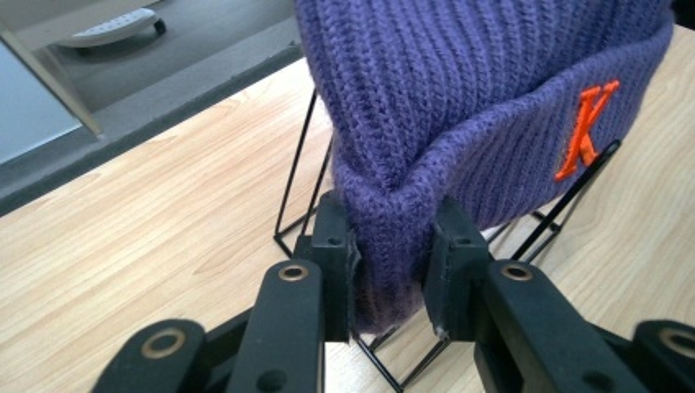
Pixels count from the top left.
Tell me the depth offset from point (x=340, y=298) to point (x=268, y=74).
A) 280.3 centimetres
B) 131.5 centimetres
B
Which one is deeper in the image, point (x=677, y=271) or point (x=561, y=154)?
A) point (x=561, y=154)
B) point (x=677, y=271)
B
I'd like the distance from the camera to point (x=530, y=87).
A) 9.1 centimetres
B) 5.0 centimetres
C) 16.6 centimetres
A
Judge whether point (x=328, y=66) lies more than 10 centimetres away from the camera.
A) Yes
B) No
B
